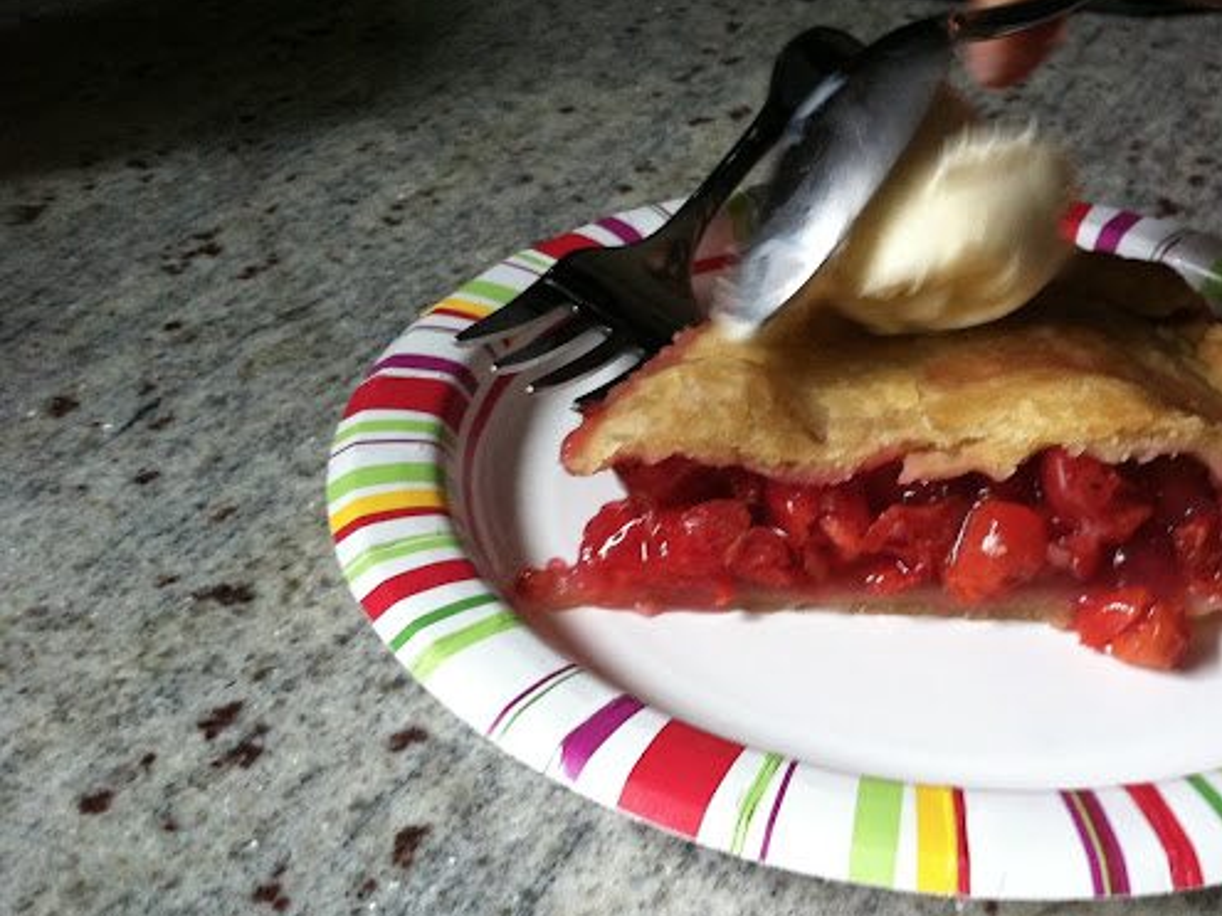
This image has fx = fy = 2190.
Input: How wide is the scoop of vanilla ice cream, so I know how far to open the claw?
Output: about 40 millimetres
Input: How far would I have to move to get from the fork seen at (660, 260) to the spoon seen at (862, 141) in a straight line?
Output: about 56 millimetres
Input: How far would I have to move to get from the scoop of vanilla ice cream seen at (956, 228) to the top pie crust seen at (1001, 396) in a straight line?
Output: about 26 millimetres
